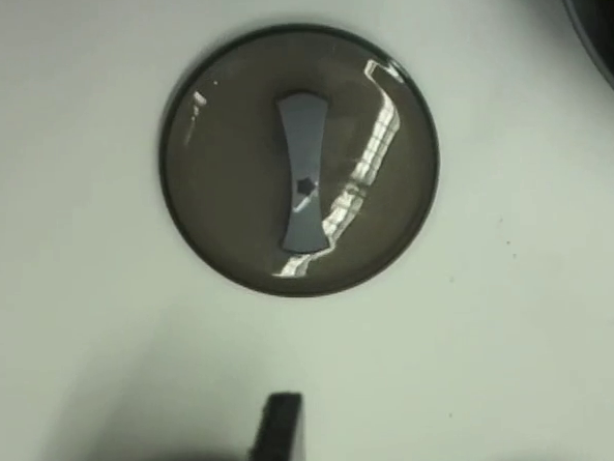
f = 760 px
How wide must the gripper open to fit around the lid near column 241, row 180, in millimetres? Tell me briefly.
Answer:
114 millimeters, roughly.
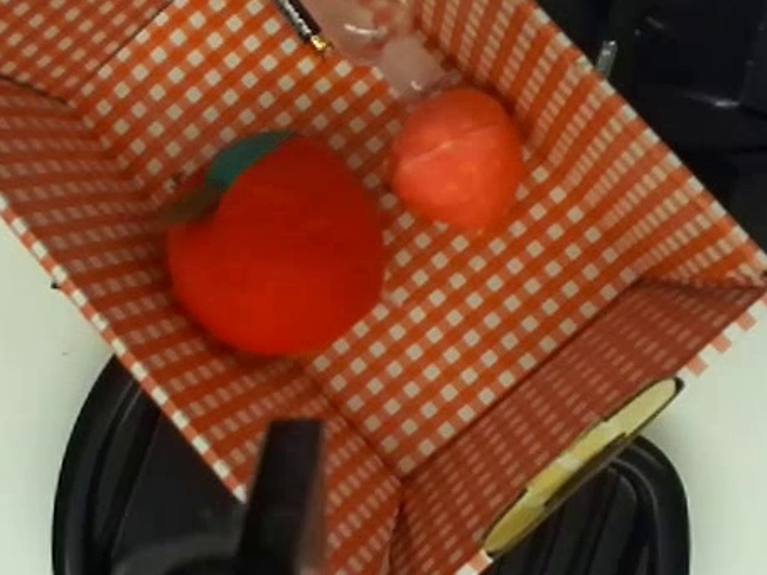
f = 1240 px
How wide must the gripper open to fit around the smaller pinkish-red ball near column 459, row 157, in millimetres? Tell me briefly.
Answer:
49 millimeters, roughly.
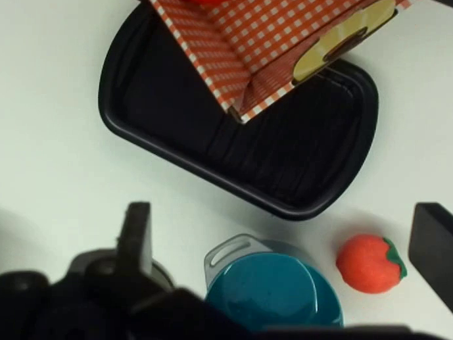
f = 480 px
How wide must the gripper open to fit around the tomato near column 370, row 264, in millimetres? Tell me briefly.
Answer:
41 millimeters, roughly.
